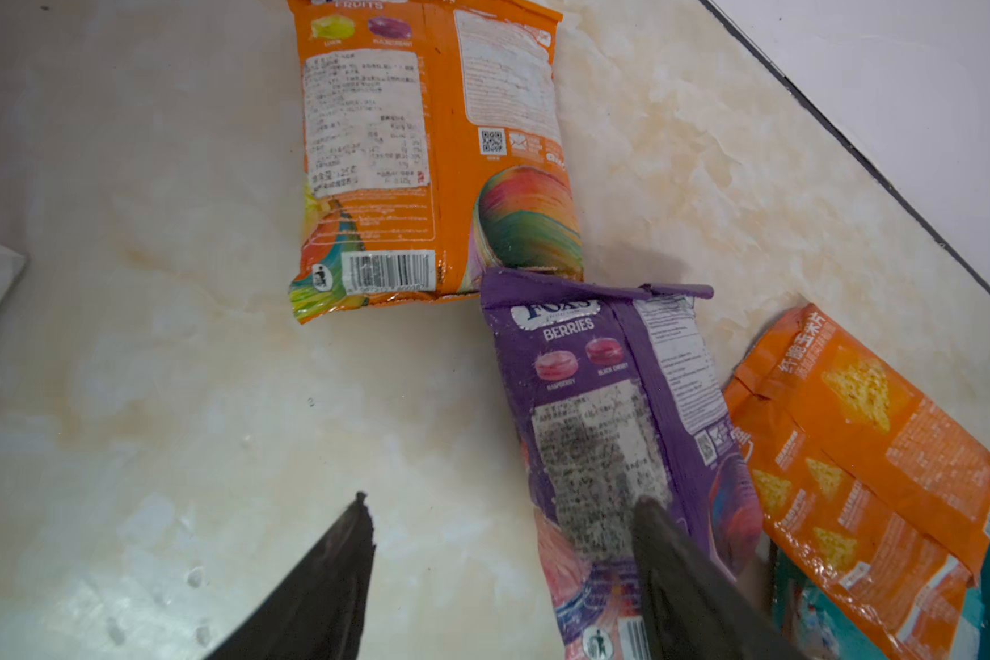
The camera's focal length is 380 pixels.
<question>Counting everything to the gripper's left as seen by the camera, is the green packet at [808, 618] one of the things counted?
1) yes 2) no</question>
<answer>2)</answer>
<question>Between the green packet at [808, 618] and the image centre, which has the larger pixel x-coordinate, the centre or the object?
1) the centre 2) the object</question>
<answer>2)</answer>
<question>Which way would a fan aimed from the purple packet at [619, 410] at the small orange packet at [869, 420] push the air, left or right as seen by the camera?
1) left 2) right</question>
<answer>2)</answer>
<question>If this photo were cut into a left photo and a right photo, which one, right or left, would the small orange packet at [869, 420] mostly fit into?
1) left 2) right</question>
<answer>2)</answer>
